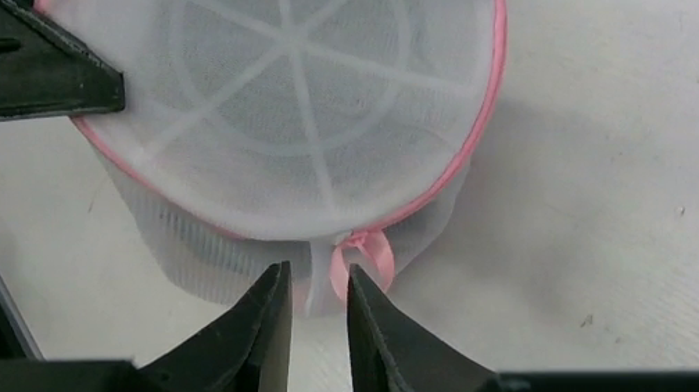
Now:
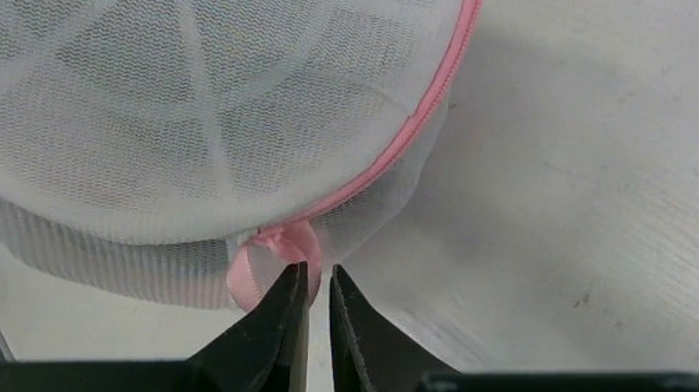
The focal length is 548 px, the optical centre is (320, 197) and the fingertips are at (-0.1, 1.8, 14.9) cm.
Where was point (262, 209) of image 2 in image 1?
[355, 216]
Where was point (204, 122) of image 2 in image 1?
[313, 157]
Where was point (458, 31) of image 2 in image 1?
[486, 99]
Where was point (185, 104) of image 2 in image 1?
[300, 145]
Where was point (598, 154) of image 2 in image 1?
[595, 200]
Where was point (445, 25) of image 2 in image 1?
[478, 95]
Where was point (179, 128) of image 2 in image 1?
[295, 161]
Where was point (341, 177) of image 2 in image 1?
[410, 195]
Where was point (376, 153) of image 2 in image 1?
[434, 178]
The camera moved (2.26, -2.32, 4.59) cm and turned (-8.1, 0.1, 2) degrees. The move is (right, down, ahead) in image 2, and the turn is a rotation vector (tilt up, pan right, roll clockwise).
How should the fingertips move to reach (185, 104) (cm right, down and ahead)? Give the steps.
In image 1: (300, 145)
Lens distortion: small
Without the rotation = (300, 145) rotated by (8.1, -0.1, -2) degrees = (295, 66)
Disparity in x = 295 - 185 = 110 px
Pixels from centre = 295 - 320 = -25 px
Depth = (focal length · move right - pixels from centre · move ahead) / disparity = (548 · 2.26 - (-25) · 4.59) / 110 = (1238.48 - (-114.75)) / 110 = 1353.23 / 110 = 12.3 cm
Right of the camera = (x - centre x) · depth / focal length = (185 - 320) · 12.3 / 548 = -3.0 cm
Down from the camera = (y - centre y) · depth / focal length = (104 - 197) · 12.3 / 548 = -2.1 cm
Offset = (right, down, depth) - fingertips = (-3.0, -2.1, 12.3) - (-0.1, 1.8, 14.9) = (-2.9, -3.9, -2.6) cm
Is that point where the fingertips would close? no
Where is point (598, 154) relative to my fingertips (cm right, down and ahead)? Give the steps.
In image 1: (595, 200)
Lens distortion: small
Without the rotation = (595, 200) rotated by (8.1, -0.1, -2) degrees = (595, 112)
Disparity in y = 112 - 154 = -42 px
Pixels from centre = 112 - 197 = -85 px
Depth = (focal length · move down - pixels from centre · move ahead) / disparity = (548 · (-2.32) - (-85) · 4.59) / (-42) = (-1271.36 - (-390.15)) / (-42) = -881.21 / (-42) = 21.0 cm
Right of the camera ≈ 10.8 cm
Down from the camera ≈ -1.7 cm
Offset = (right, down, depth) - fingertips = (10.8, -1.7, 21.0) - (-0.1, 1.8, 14.9) = (10.9, -3.5, 6.1) cm
Is that point where the fingertips would close? no
